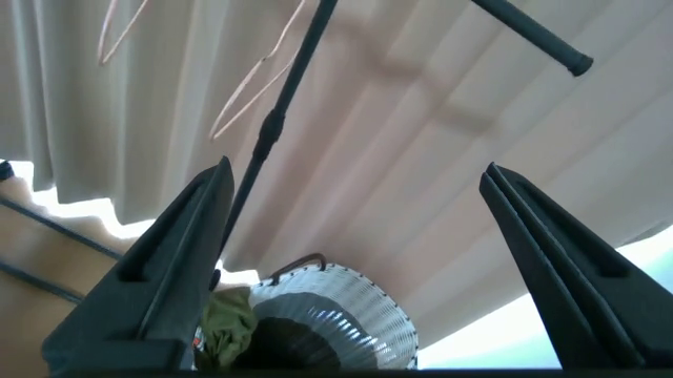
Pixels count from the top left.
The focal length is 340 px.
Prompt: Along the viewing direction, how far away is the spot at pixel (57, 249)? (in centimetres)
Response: The spot at pixel (57, 249) sits about 96.7 cm away.

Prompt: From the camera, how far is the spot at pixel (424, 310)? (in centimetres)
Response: It's 113.8 cm away.

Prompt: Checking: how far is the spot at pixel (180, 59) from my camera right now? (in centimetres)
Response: It's about 71.0 cm away.

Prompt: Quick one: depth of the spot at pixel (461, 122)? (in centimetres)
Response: I'd estimate 74.9 cm.

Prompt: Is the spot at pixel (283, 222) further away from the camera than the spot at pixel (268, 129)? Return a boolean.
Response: true

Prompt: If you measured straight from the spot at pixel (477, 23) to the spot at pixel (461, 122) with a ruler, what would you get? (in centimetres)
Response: Around 20.6 cm.

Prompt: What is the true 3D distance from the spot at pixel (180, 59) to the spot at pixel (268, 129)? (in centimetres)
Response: Straight line: 35.2 cm.

